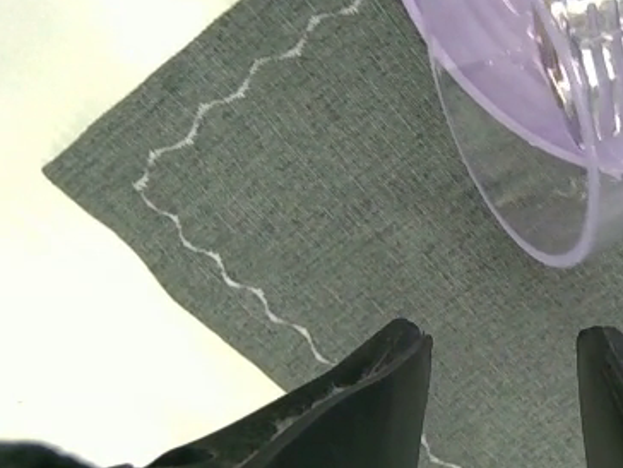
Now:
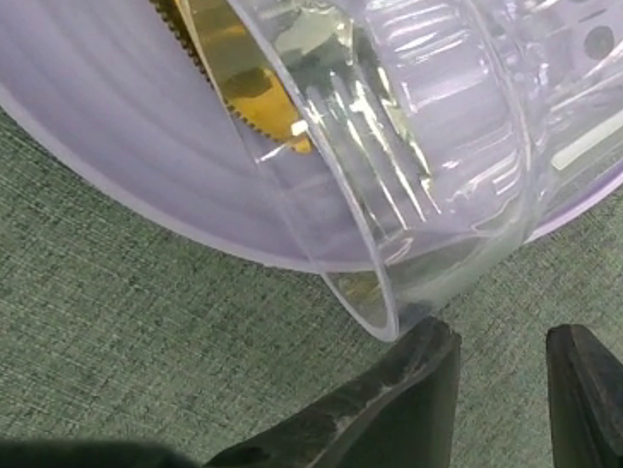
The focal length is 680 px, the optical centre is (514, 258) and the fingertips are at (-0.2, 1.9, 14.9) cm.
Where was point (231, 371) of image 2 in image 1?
[466, 234]
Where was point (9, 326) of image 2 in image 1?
[329, 144]
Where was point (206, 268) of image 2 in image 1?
[474, 140]
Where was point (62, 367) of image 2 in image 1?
[352, 189]
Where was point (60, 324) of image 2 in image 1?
[361, 154]
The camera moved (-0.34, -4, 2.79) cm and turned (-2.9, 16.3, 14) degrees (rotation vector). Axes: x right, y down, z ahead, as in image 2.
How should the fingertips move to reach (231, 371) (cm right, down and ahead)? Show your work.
Match in image 1: (466, 234)
Lens distortion: small
With the camera's turn undone = (466, 234) rotated by (2.9, -16.3, -14) degrees = (254, 235)
Parallax in y = 235 - 371 = -136 px
Pixels from centre = 235 - 258 = -23 px
Depth = (focal length * move down - pixels from centre * move ahead) / parallax = (680 * (-4) - (-23) * 2.79) / (-136) = (-2720 - (-64.17)) / (-136) = -2655.83 / (-136) = 19.5 cm
Right of the camera = (x - centre x) * depth / focal length = (231 - 514) * 19.5 / 680 = -8.1 cm
Down from the camera = (y - centre y) * depth / focal length = (371 - 258) * 19.5 / 680 = 3.2 cm
Offset = (right, down, depth) - fingertips = (-8.1, 3.2, 19.5) - (-0.2, 1.9, 14.9) = (-7.9, 1.3, 4.6) cm
If I closed now, would that point be between the fingertips? no
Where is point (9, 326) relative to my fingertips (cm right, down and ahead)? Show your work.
Match in image 1: (329, 144)
Lens distortion: small
With the camera's turn undone = (329, 144) rotated by (2.9, -16.3, -14) degrees = (64, 172)
Parallax in y = 172 - 326 = -154 px
Pixels from centre = 172 - 258 = -86 px
Depth = (focal length * move down - pixels from centre * move ahead) / parallax = (680 * (-4) - (-86) * 2.79) / (-154) = (-2720 - (-239.94)) / (-154) = -2480.06 / (-154) = 16.1 cm
Right of the camera: about -12.2 cm
Down from the camera: about 1.6 cm
Offset = (right, down, depth) - fingertips = (-12.2, 1.6, 16.1) - (-0.2, 1.9, 14.9) = (-12.0, -0.3, 1.2) cm
If I closed now, would that point be between the fingertips? no
